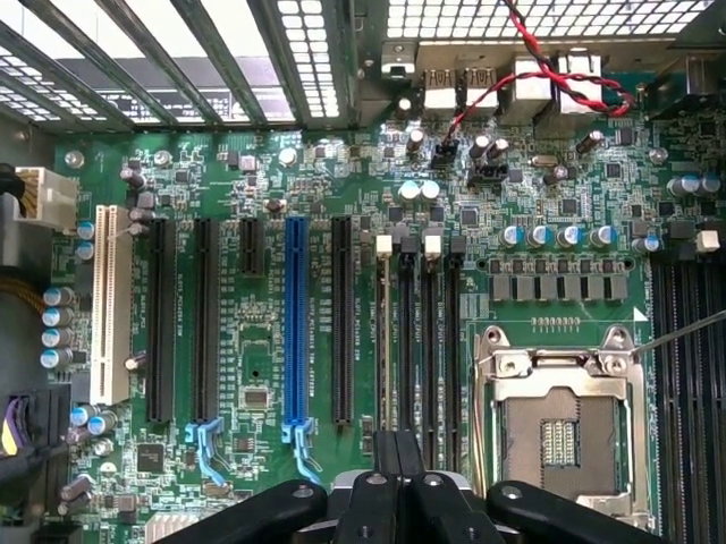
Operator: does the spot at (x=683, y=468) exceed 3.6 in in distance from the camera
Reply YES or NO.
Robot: YES
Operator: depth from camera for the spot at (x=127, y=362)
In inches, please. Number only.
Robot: 7.5
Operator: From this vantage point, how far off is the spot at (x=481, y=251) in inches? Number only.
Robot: 8.0
